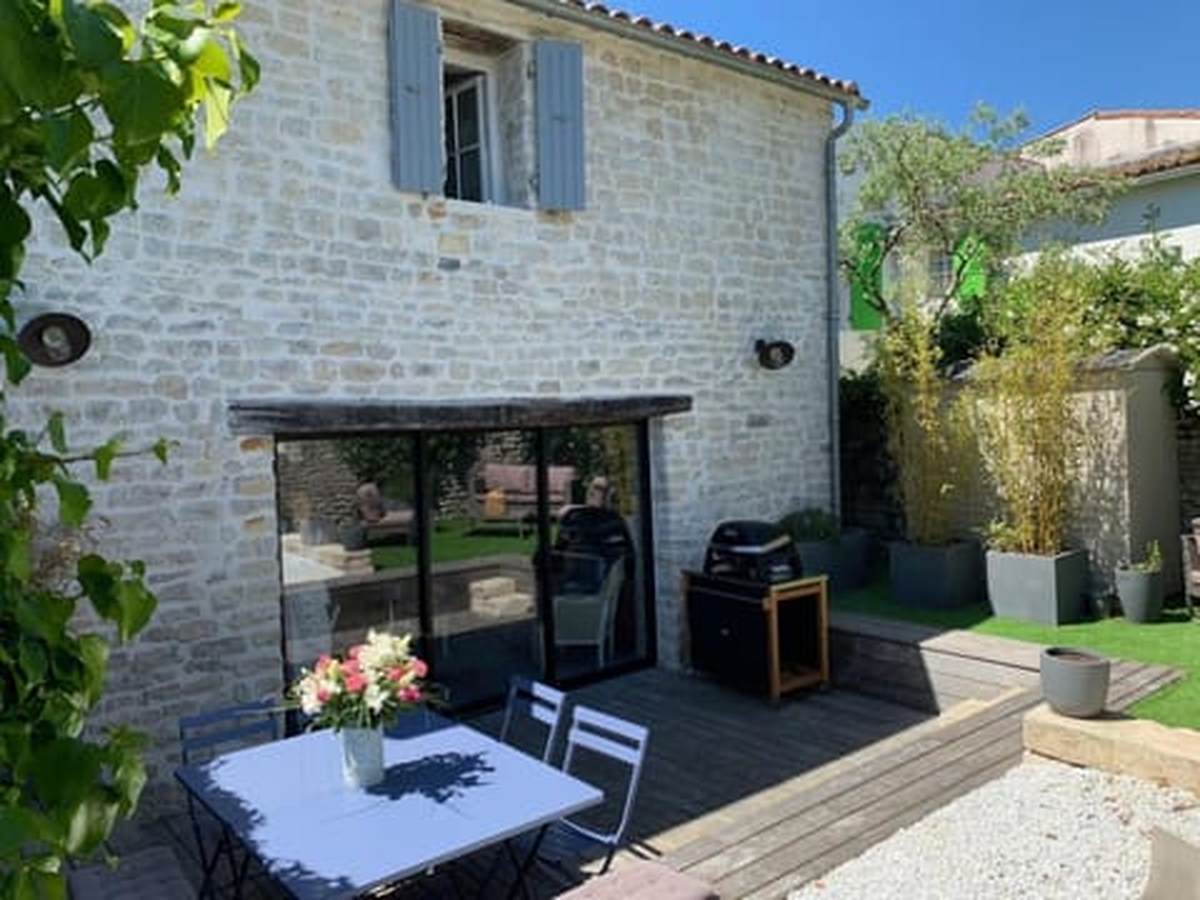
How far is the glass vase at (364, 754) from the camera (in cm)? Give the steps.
Endpoints: (362, 727), (362, 789)
Real size ≈ 26.4 cm
Size in pixels = 789 − 727 = 62 px
Focal length ≈ 910 px
Depth = focal length × real size ÷ size in pixels = 910 × 26.4 ÷ 62 = 387.5 cm
